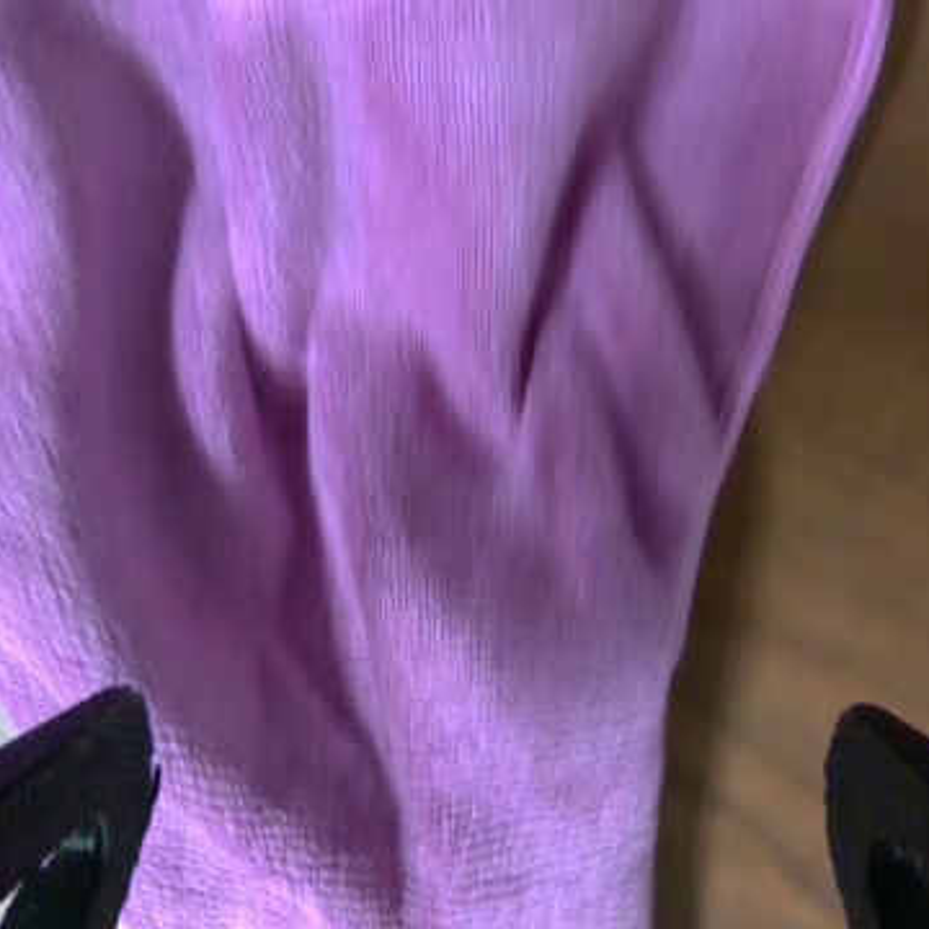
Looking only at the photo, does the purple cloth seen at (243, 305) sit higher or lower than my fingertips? Higher
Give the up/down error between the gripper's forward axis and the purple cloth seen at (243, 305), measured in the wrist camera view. Up by 3.0 centimeters
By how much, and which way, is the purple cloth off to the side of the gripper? Left by 4.8 centimeters
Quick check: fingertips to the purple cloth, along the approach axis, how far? 9.1 centimeters
